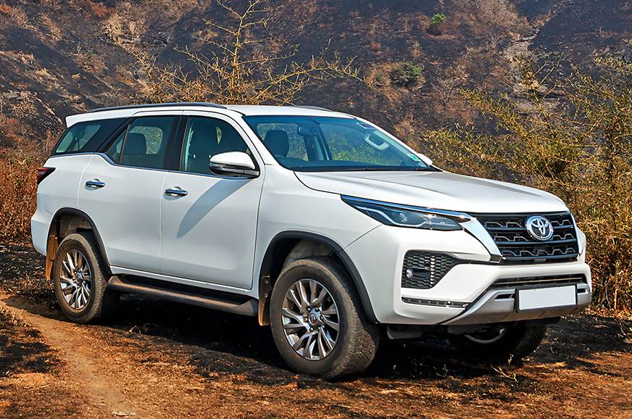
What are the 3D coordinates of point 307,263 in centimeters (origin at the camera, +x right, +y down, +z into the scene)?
(-5, 35, 567)

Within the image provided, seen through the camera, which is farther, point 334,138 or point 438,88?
point 438,88

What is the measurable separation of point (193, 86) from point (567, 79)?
5.73m

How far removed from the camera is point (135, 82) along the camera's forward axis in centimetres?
4347

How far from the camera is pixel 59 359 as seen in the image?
6.21 m

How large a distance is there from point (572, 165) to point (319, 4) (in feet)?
130

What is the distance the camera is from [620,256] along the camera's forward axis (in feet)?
30.2

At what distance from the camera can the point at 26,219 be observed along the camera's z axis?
13719mm

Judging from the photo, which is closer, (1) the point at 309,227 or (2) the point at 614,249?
(1) the point at 309,227

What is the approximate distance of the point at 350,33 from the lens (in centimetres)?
4509

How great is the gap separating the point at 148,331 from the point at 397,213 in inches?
121

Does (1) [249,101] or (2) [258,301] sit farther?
(1) [249,101]

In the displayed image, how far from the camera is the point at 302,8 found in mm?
48188

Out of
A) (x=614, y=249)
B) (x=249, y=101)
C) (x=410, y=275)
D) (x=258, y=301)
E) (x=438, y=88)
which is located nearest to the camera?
(x=410, y=275)

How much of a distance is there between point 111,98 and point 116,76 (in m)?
2.97

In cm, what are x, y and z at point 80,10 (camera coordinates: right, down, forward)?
(-1290, -1092, 4809)

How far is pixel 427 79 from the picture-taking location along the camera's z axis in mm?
41750

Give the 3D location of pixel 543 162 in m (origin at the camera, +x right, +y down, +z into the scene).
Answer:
(2.71, -0.56, 10.43)

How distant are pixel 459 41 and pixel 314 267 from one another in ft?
133

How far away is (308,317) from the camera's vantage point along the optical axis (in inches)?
224

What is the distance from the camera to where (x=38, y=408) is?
489cm

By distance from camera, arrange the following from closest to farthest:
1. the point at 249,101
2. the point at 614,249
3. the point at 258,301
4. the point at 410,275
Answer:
the point at 410,275 < the point at 258,301 < the point at 614,249 < the point at 249,101

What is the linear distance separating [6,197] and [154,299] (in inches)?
217
